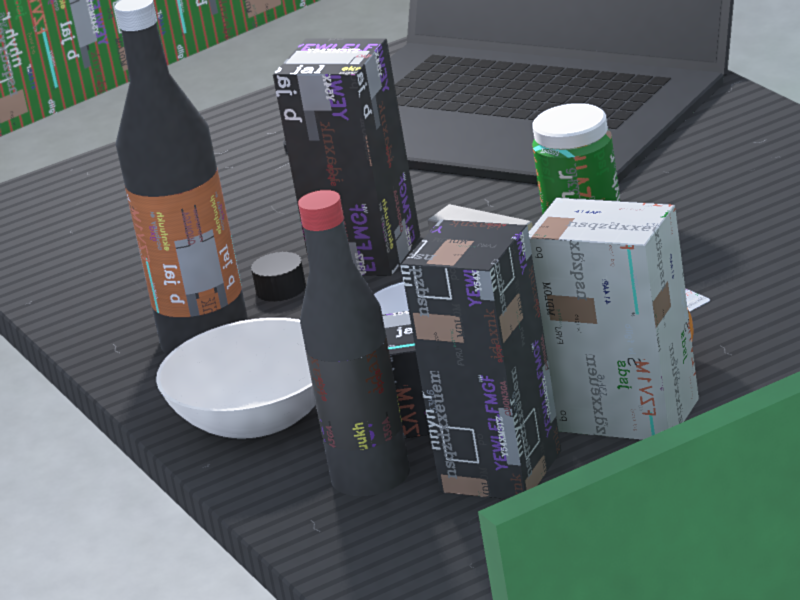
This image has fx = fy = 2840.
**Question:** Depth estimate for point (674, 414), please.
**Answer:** 6.9 ft.

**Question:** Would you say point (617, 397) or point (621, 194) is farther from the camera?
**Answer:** Point (621, 194).

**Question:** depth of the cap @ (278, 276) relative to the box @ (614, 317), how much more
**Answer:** 1.1 ft.

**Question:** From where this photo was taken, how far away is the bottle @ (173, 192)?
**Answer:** 7.4 ft.

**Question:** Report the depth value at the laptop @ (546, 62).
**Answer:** 9.0 ft.

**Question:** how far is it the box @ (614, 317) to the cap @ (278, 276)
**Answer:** 1.4 ft.

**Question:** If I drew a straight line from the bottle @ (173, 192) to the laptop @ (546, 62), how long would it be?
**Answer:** 1.9 ft.

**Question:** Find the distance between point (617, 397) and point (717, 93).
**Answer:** 2.0 ft.

